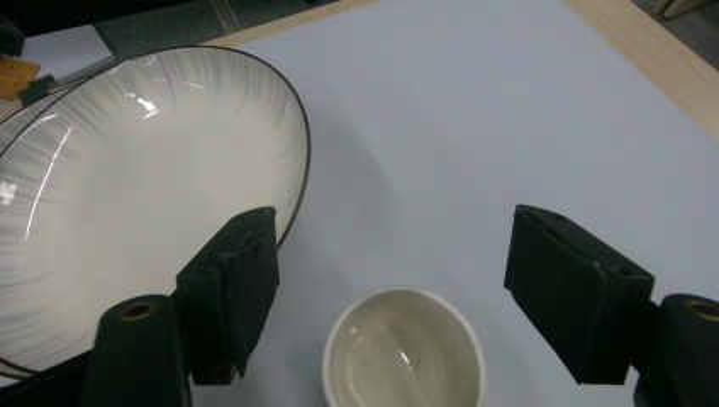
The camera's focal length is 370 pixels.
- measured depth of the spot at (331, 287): 21.9 cm.
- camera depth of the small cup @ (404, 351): 19.7 cm.
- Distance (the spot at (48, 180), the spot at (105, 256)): 6.4 cm.
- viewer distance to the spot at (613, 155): 26.5 cm.
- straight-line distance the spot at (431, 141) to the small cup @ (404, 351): 14.5 cm.
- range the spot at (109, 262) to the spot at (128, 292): 2.4 cm.
